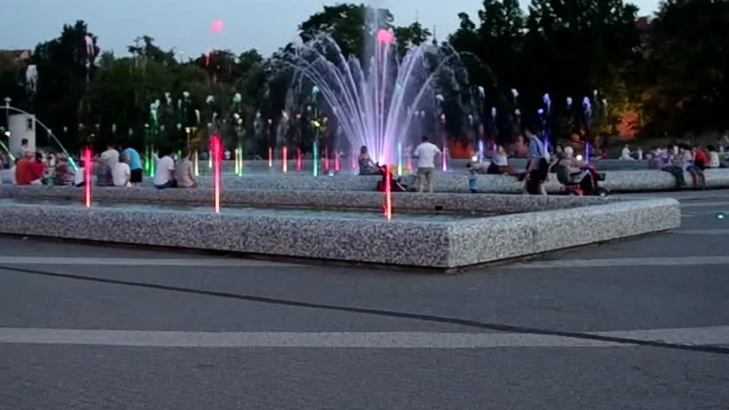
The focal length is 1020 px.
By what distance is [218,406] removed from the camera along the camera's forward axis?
19.9 ft

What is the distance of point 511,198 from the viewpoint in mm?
16871

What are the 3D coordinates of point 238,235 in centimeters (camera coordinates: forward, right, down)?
(1358, -167, 40)

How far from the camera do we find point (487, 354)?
745cm

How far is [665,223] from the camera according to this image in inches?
629

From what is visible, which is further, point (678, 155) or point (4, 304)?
point (678, 155)

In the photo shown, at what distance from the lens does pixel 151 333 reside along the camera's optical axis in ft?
27.6

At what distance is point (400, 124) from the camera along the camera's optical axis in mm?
39084

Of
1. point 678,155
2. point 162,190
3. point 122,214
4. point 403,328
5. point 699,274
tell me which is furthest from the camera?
point 678,155

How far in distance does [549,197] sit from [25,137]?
55.3 meters

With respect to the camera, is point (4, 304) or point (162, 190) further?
point (162, 190)

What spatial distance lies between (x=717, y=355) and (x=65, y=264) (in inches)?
343

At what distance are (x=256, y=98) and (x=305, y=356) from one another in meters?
71.2

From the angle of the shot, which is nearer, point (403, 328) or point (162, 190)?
point (403, 328)

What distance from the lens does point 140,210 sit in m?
15.7

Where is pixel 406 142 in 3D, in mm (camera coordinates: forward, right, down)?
(47122, 1935, -2903)

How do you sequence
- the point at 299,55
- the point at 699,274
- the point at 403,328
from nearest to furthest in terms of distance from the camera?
the point at 403,328 < the point at 699,274 < the point at 299,55

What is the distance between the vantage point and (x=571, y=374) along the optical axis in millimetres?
6818

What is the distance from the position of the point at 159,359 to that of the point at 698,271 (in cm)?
691

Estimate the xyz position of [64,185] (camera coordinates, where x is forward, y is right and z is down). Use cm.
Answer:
(2556, -750, -48)

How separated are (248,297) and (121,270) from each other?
9.65 ft

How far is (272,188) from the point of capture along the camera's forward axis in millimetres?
24578

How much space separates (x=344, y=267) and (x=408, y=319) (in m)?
3.59
